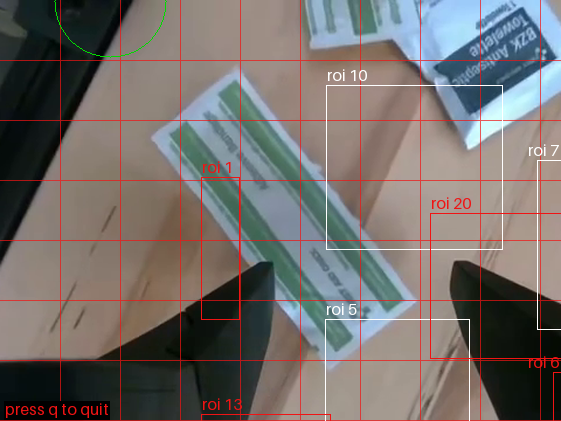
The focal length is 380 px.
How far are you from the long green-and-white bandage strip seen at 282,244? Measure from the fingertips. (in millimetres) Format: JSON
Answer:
{"result_mm": 27}
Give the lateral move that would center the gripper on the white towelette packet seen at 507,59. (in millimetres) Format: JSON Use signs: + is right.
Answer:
{"right_mm": 46}
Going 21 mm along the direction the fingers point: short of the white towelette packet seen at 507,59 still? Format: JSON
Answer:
{"result": true}
